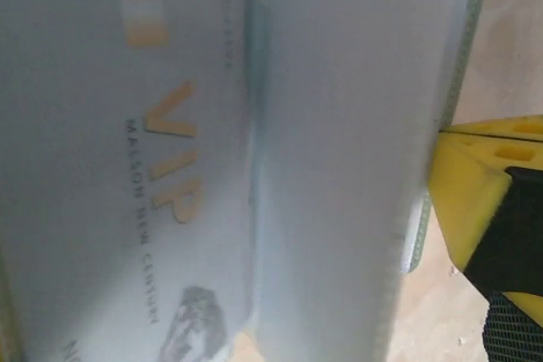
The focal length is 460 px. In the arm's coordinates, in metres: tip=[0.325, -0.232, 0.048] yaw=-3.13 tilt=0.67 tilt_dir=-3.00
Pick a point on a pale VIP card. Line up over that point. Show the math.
Pale VIP card: at (108, 304)
Spot straight below the gripper: (242, 256)
Error right in the picture ≈ -0.035 m
Error up in the picture ≈ 0.013 m (measured in the arm's xy plane; from this camera angle, the point appears below the landing spot)
Picture right, in the arm's axes = (cos(yaw), sin(yaw)) = (cos(-3.13), sin(-3.13)) = (-1.000, -0.012)
Picture up, in the arm's axes = (-sin(yaw), cos(yaw)) = (0.012, -1.000)
Move = error right · picture right + error up · picture up = -0.035 · (-1.000, -0.012) + 0.013 · (0.012, -1.000) = (0.035, -0.013) m
New position = tip + move = (0.325, -0.232) + (0.035, -0.013) = (0.360, -0.245) m
Distance to move = √(0.035² + (-0.013)²) = 0.037 m
Lined up before the move (within 0.02 m)? 0.037 ≥ 0.02, so no
